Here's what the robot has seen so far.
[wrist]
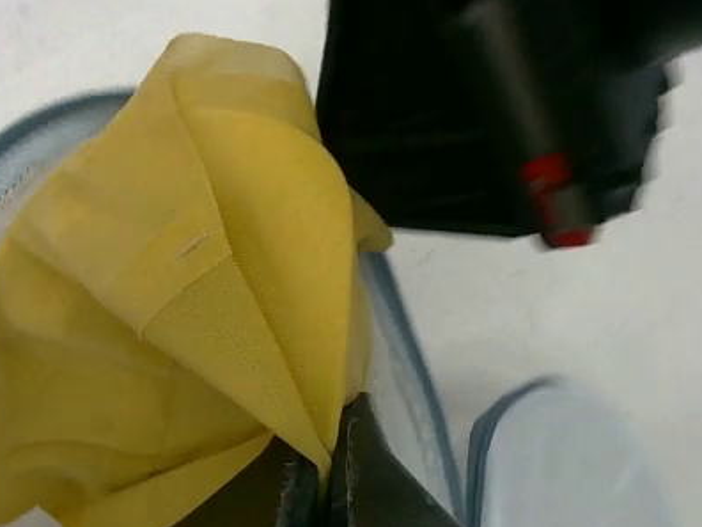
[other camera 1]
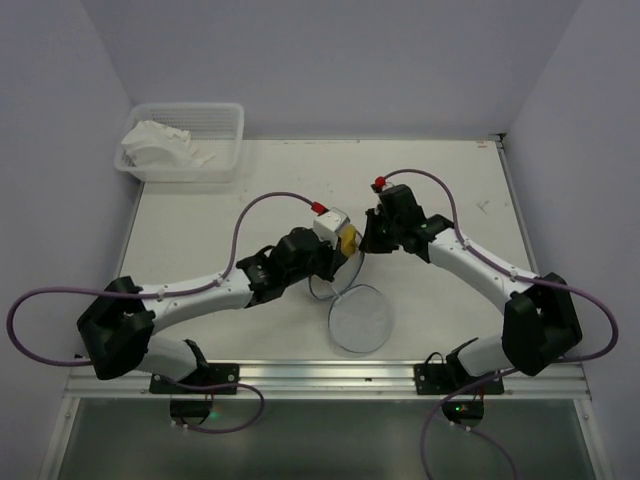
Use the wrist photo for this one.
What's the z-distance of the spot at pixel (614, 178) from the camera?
11.4 centimetres
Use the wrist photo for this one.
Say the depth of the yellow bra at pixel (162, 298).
11.2 centimetres
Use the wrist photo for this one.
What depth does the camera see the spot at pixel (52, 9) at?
31.1 centimetres
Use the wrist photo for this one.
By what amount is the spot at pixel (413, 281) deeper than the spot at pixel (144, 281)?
19.1 centimetres
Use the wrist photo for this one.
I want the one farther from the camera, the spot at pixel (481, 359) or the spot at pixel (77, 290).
The spot at pixel (481, 359)
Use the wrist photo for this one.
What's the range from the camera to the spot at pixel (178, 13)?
32.3 centimetres
